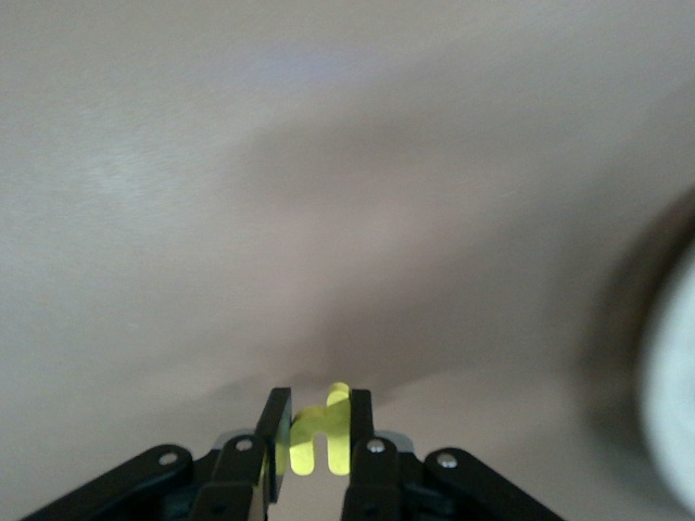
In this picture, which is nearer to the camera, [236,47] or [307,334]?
[236,47]

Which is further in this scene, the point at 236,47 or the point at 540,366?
the point at 540,366

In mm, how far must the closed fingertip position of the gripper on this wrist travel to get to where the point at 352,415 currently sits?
30

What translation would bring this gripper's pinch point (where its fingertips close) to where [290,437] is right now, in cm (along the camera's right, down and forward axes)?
(-1.0, 0.3, -1.5)

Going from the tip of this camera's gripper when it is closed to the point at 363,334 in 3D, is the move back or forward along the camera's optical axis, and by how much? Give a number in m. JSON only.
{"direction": "forward", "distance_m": 0.023}

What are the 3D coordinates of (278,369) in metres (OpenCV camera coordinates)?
(-0.032, 0.048, 0.189)

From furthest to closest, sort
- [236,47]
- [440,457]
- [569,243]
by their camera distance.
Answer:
[569,243]
[236,47]
[440,457]

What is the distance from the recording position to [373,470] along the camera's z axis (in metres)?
0.106

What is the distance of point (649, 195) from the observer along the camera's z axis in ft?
0.578

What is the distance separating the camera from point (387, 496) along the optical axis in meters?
0.091

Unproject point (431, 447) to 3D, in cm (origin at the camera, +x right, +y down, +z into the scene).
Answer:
(4.0, 9.0, 20.4)

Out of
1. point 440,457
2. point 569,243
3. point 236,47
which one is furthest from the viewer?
point 569,243

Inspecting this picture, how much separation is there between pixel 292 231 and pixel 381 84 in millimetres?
68

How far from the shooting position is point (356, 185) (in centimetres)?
17.0

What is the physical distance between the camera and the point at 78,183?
0.165 m

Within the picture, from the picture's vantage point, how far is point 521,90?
0.164 meters

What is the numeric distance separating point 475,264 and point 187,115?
13.1 centimetres

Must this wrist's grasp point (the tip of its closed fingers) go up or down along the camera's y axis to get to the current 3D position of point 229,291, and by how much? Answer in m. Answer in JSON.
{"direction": "up", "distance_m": 0.047}

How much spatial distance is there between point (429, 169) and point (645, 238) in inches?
3.95

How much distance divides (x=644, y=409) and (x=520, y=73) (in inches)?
6.67

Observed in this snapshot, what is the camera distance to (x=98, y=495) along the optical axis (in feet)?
0.318

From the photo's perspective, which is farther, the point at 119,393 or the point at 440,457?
the point at 119,393

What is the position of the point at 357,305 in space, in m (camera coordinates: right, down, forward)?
(0.003, 0.019, 0.183)

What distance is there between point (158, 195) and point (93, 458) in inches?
5.13

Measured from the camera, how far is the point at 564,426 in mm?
204

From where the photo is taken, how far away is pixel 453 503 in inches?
3.93

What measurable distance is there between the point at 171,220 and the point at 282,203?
4.6 centimetres
